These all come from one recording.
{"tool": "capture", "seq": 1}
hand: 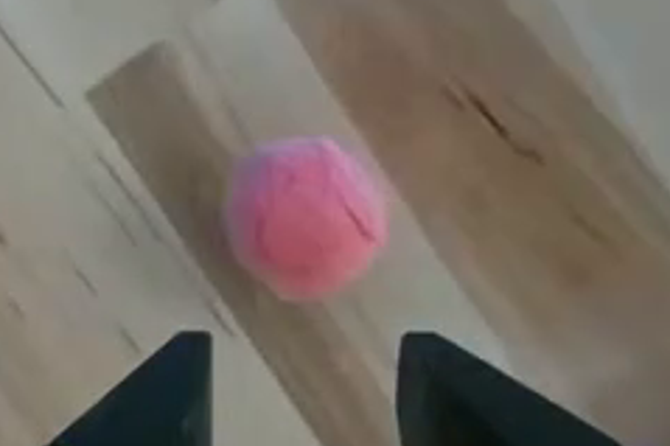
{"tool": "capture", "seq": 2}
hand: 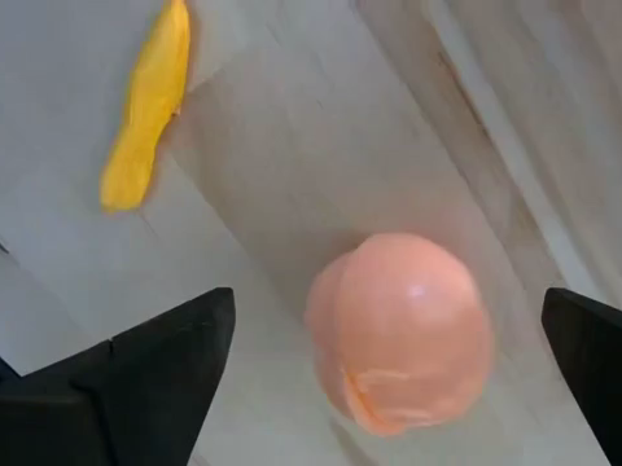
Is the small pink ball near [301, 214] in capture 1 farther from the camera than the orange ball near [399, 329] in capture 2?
yes
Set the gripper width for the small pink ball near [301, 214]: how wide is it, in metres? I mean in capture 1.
around 0.032m
